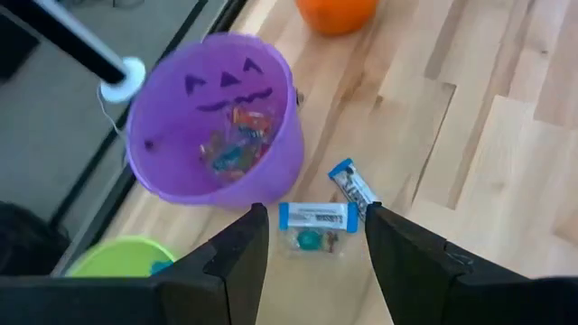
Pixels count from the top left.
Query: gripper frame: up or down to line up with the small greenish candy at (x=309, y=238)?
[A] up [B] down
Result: [B] down
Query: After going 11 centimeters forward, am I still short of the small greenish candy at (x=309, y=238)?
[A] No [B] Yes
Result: [B] Yes
